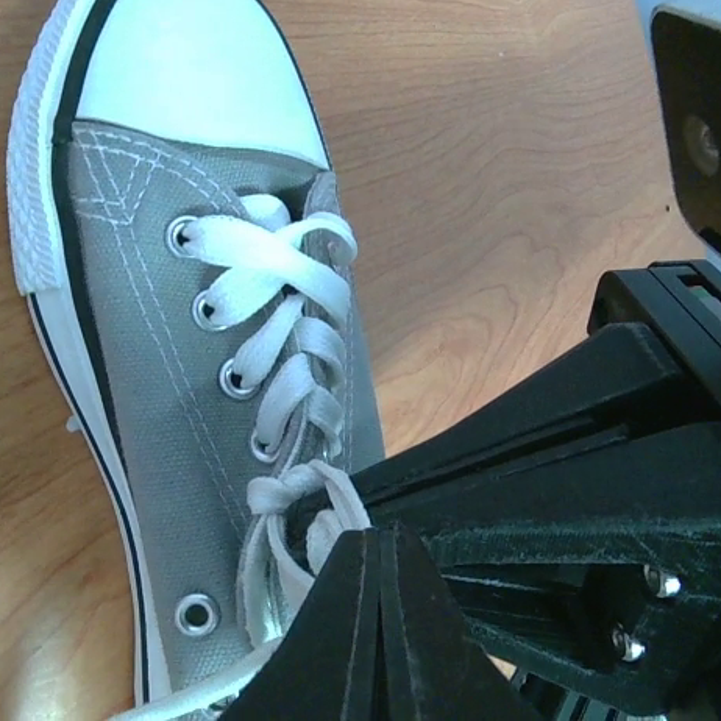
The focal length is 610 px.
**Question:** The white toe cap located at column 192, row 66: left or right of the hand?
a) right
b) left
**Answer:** b

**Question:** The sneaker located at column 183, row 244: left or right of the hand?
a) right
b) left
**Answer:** b

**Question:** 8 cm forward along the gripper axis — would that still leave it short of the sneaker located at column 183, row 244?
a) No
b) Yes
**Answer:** a

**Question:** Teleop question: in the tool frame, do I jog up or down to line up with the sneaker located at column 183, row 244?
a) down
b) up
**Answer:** b

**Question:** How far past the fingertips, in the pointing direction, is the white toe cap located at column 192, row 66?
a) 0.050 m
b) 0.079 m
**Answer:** b

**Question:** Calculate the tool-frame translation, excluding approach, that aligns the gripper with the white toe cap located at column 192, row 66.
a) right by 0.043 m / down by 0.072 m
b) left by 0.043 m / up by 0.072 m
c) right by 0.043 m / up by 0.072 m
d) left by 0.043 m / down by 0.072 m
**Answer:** b

